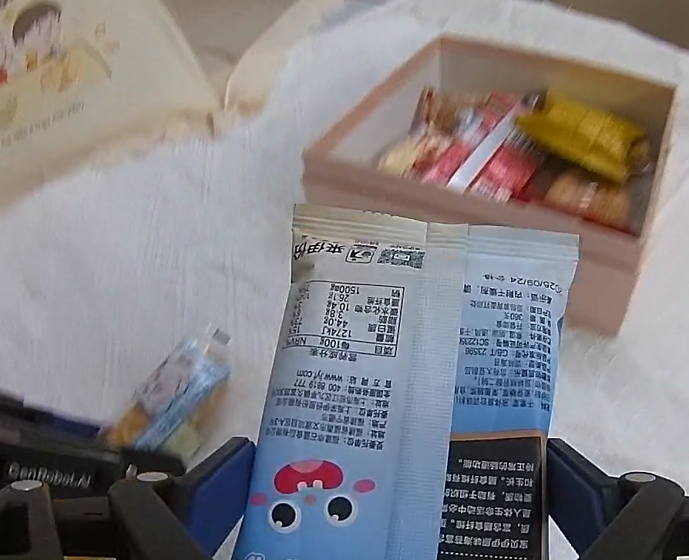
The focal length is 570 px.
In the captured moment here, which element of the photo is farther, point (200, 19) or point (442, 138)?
point (200, 19)

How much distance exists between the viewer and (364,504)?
11.6cm

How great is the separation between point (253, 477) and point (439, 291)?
0.198ft

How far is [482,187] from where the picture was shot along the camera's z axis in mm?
363

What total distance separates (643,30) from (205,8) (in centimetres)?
76.5

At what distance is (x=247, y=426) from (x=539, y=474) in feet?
0.673

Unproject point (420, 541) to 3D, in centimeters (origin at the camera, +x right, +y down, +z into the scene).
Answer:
(1.5, 5.4, 11.0)

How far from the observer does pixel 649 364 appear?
281mm

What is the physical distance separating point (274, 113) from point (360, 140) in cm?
16.1

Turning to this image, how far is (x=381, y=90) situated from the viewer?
0.397 metres

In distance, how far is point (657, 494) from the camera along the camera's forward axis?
7.7 cm

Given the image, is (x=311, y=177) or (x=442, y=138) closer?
(x=311, y=177)

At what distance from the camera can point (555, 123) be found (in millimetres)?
354

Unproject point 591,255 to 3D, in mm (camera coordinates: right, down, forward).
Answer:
(123, -13, 269)

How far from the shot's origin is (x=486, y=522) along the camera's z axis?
0.110 meters

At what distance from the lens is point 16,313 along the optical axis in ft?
1.257

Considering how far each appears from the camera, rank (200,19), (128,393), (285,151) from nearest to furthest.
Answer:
(128,393)
(285,151)
(200,19)

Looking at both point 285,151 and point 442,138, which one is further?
point 285,151

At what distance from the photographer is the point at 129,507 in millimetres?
77

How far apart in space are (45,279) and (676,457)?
0.437 m

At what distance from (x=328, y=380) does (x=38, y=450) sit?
11.4cm

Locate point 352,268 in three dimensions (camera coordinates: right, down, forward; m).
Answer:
(0.002, -0.003, 0.137)

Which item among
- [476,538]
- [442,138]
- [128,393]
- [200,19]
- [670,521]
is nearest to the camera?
[670,521]
